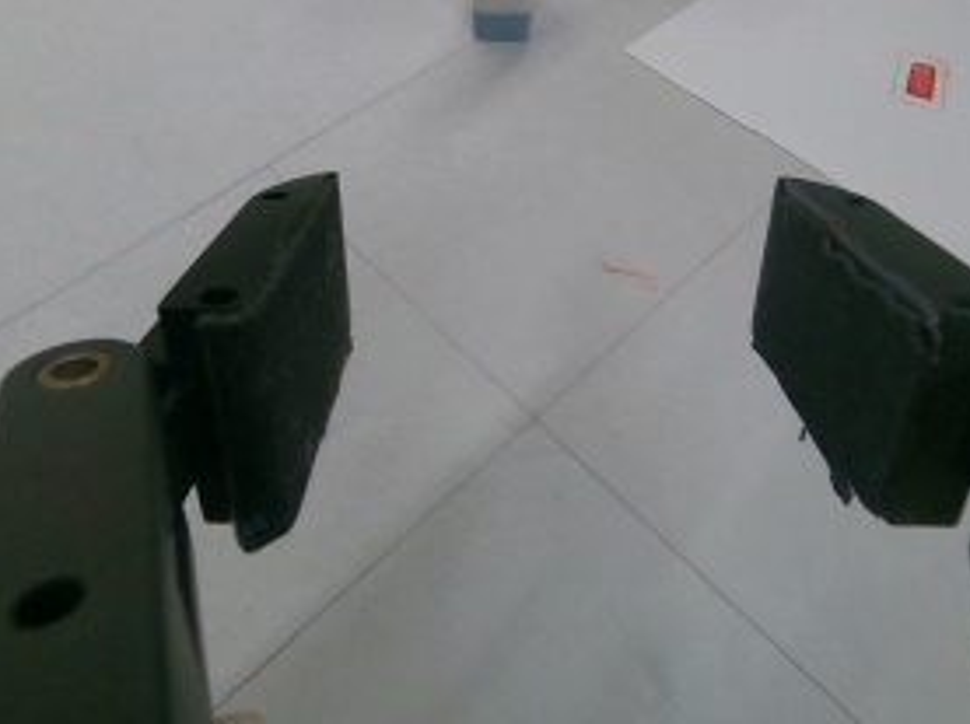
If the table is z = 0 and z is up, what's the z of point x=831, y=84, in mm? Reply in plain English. Relative to the table, the height of point x=831, y=84 is 0 mm.
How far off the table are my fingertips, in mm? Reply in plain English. To bring its tips level with the table, the hand must descend 51 mm.
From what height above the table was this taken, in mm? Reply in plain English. The lens's height over the table is 139 mm.
